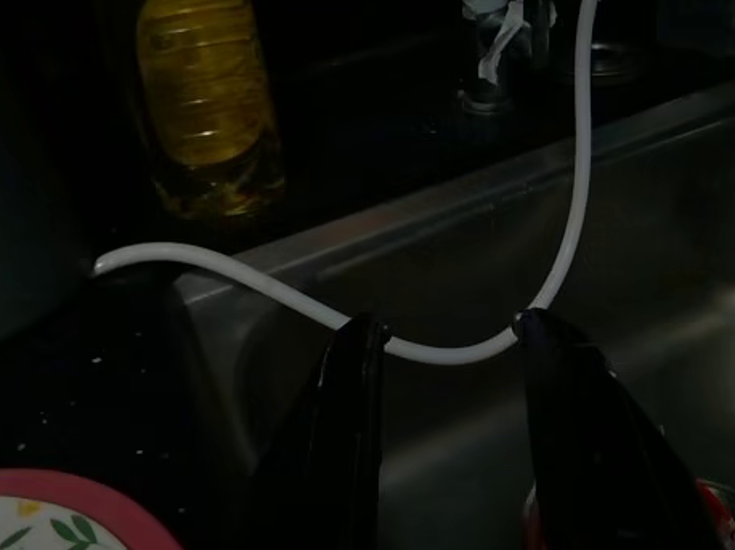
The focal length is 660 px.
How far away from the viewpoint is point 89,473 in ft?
0.866

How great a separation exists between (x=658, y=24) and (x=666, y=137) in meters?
0.128

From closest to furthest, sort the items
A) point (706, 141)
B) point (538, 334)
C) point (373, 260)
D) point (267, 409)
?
1. point (538, 334)
2. point (267, 409)
3. point (373, 260)
4. point (706, 141)

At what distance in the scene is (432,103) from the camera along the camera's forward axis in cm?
49.6

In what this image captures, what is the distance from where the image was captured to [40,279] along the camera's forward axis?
33.7cm

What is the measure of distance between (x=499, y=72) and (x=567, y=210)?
111 mm

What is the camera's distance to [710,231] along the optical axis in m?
0.535

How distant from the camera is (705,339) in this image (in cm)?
54.7

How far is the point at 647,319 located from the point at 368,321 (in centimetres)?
50.4

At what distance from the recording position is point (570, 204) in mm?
454

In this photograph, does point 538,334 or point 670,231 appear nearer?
point 538,334

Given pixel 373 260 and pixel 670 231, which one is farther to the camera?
pixel 670 231

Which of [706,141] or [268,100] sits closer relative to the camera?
[268,100]

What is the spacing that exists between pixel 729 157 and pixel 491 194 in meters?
0.214

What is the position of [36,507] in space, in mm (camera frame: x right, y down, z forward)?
(-113, 80, 232)

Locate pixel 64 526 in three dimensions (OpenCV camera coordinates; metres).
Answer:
(-0.100, 0.084, 0.225)

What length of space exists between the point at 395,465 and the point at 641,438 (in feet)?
1.399

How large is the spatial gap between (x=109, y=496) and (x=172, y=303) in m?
0.154

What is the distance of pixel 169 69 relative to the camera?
37.0cm

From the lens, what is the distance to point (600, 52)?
20.15 inches

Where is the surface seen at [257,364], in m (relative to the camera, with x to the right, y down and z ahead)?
(-0.059, 0.049, 0.363)

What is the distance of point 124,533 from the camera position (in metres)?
0.217

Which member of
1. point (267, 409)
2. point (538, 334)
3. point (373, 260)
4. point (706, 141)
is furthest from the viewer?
point (706, 141)
